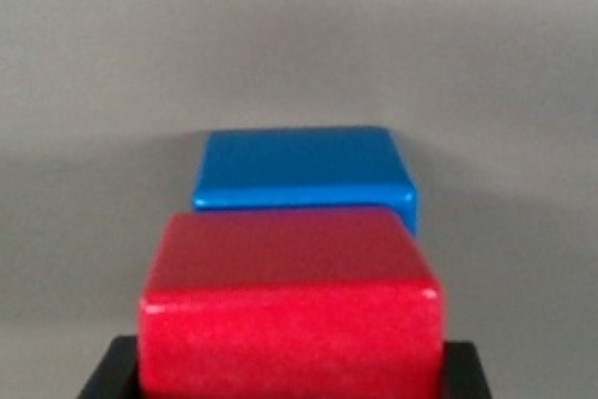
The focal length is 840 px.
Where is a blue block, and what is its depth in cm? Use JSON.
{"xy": [252, 165], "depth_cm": 19.7}
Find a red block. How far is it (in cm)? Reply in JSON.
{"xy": [291, 322], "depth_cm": 13.6}
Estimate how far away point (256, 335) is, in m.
0.136
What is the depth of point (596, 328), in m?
0.248
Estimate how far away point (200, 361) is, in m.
0.136
